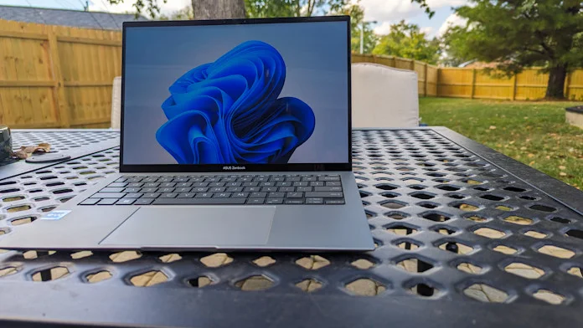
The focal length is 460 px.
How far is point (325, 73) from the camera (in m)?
0.631
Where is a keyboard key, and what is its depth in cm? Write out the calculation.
Location: (199, 201)
Edges: (153, 202), (245, 201)
Apparent size = sqrt((245 - 153)^2 + (202 - 201)^2) = 92 px
Real size: about 9.6 cm
Distance from the camera = focal length * real size / apparent size = 460 * 9.6 / 92 = 48.0 cm
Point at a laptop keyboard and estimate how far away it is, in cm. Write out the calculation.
Location: (223, 192)
Edges: (79, 204), (341, 189)
Apparent size = sqrt((341 - 79)^2 + (204 - 189)^2) = 262 px
Real size: about 29.5 cm
Distance from the camera = focal length * real size / apparent size = 460 * 29.5 / 262 = 51.8 cm
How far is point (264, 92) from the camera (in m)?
0.614
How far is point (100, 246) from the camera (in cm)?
38.6
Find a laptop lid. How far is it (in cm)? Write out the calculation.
Location: (237, 94)
Edges: (121, 99), (349, 91)
Apparent size = sqrt((349 - 121)^2 + (99 - 91)^2) = 228 px
Real size: about 30.7 cm
Distance from the camera = focal length * real size / apparent size = 460 * 30.7 / 228 = 61.9 cm
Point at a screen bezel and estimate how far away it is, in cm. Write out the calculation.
Location: (234, 165)
Edges: (122, 110), (350, 98)
Apparent size = sqrt((350 - 122)^2 + (110 - 98)^2) = 228 px
Real size: about 30.1 cm
Distance from the camera = focal length * real size / apparent size = 460 * 30.1 / 228 = 60.7 cm
